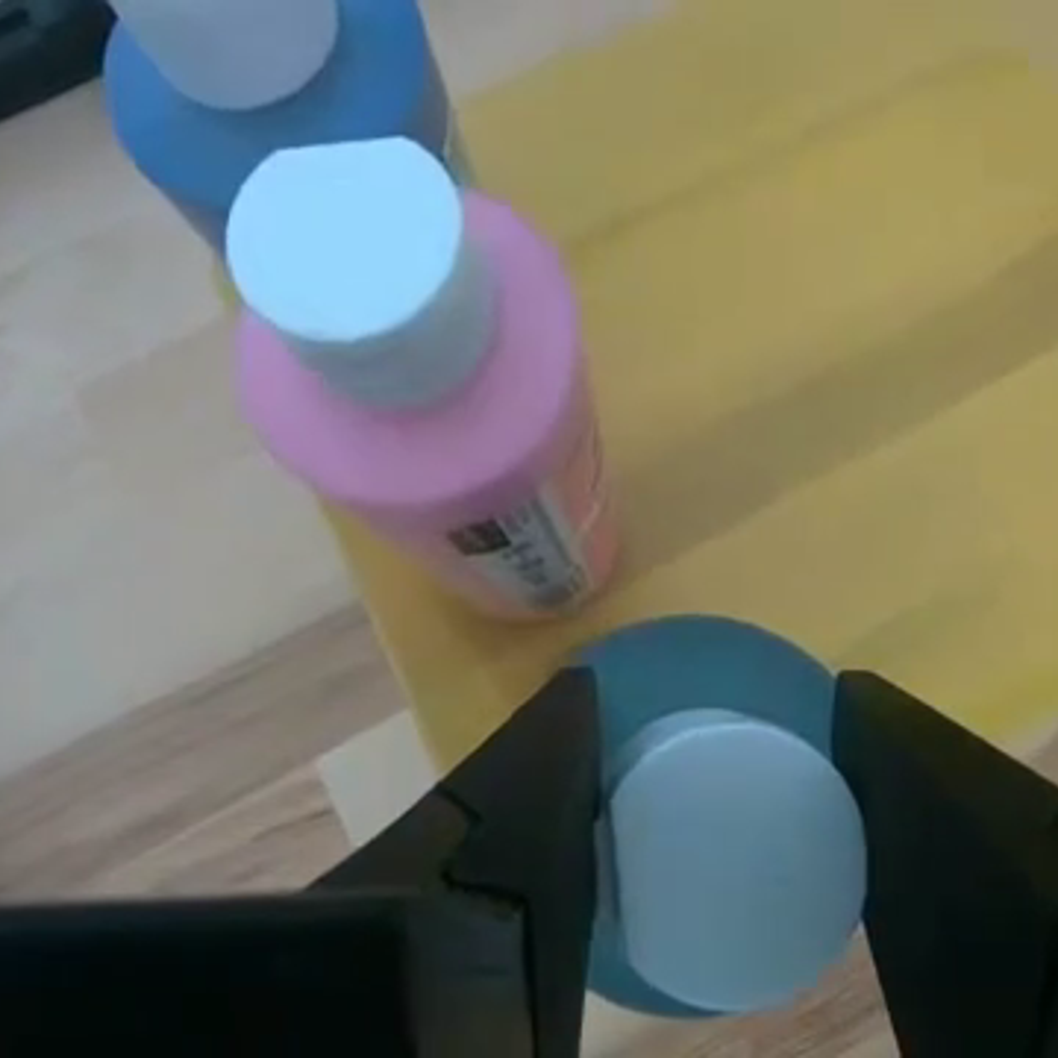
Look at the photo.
**Pulling a blind down over this picture from the top, which disappears first: the pink paint bottle seen at (412, 380) or the blue bottle seen at (245, 77)?
(a) the blue bottle (b) the pink paint bottle**
a

**A speaker who always confuses left and right asks for 'the right one' of the pink paint bottle seen at (412, 380) and the blue bottle seen at (245, 77) in this picture. Which do they actually want, the pink paint bottle seen at (412, 380) or the blue bottle seen at (245, 77)?
(a) the pink paint bottle (b) the blue bottle**
b

**In a photo editor, should I drag the blue bottle seen at (245, 77) left or right to bring it horizontally closer to the pink paint bottle seen at (412, 380)?
(a) left (b) right**
b

